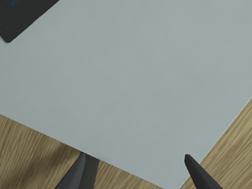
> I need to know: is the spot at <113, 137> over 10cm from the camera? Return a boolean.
true
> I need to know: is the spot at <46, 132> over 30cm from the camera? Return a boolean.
false
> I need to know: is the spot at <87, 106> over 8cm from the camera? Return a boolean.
true
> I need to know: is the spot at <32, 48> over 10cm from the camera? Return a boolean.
true
